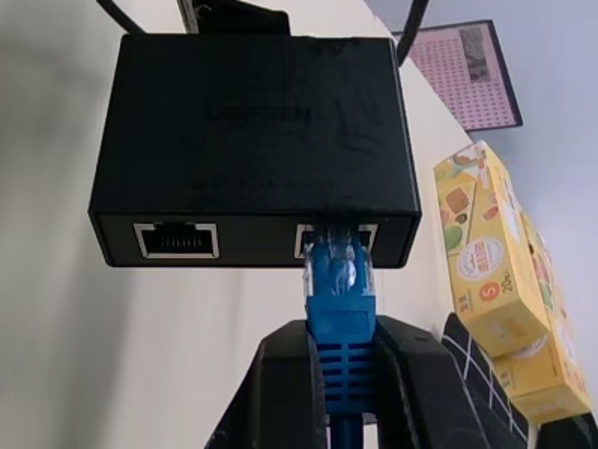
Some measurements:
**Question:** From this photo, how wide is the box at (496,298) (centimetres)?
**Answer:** From the image, the width of the box at (496,298) is estimated at 7.0 cm.

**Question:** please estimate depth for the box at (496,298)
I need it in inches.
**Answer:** The camera sees the box at (496,298) at a depth of 18.2 in.

